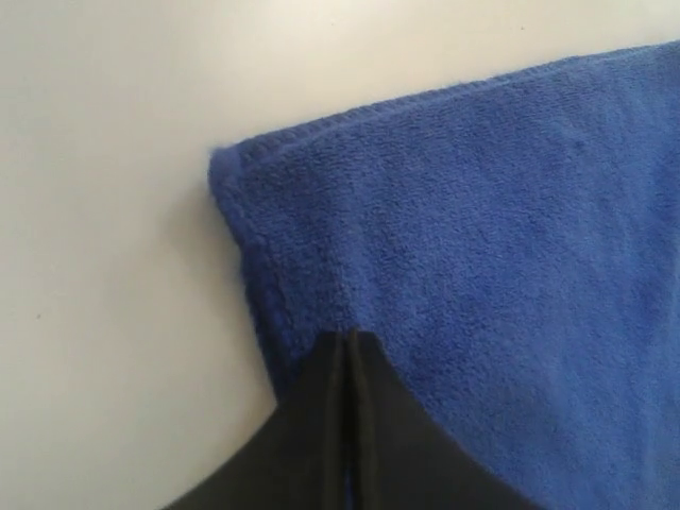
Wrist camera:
Estimate the camera's range to point [95, 119]. In inches, please. No need to be exact.
5

is point [561, 29] behind point [527, 164] depth-wise
Return a boolean.
True

How far into the scene is point [350, 444], counting from the camera (inches)? No need to be exact.
4

Depth ordering question: point [228, 130] in front of point [352, 41] relative to the camera? Return a boolean.
True

Tell me the distance from the viewpoint to point [502, 190]. In inches, please. No need to be exact.
7

how far between point [502, 190] and point [95, 119]
In inches, please. No need to be exact.
5

